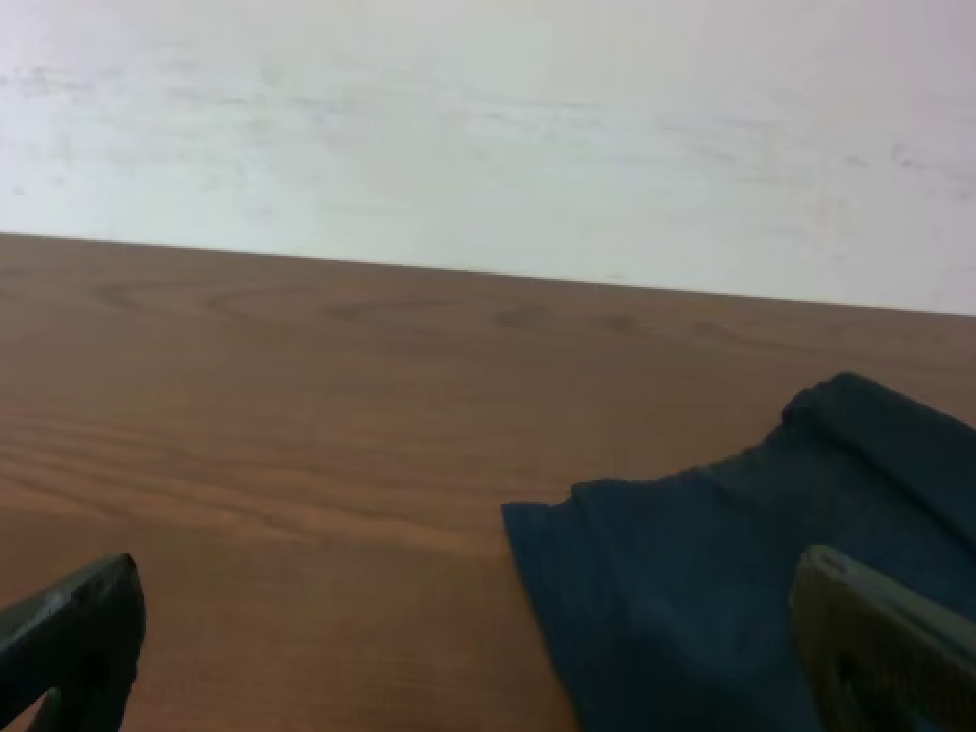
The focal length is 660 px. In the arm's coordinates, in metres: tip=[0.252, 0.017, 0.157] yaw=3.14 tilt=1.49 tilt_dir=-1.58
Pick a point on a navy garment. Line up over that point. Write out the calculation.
Navy garment: at (659, 558)
Where the gripper would land: below the image
Offset right in the image ≈ 0.099 m
Offset up in the image ≈ 0.164 m
Image right, in the arm's axes = (cos(yaw), sin(yaw)) = (cos(3.14), sin(3.14)) = (-1.000, 0.002)
Image up, in the arm's axes = (-sin(yaw), cos(yaw)) = (-0.002, -1.000)
Move = offset right × image right + offset up × image up = 0.099 × (-1.000, 0.002) + 0.164 × (-0.002, -1.000) = (-0.099, -0.164) m
New position = tip + move = (0.252, 0.017) + (-0.099, -0.164) = (0.153, -0.147) m
Length of the move = √((-0.099)² + (-0.164)²) = 0.192 m
Lined up before the move (within 0.02 m)? 0.192 ≥ 0.02, so no
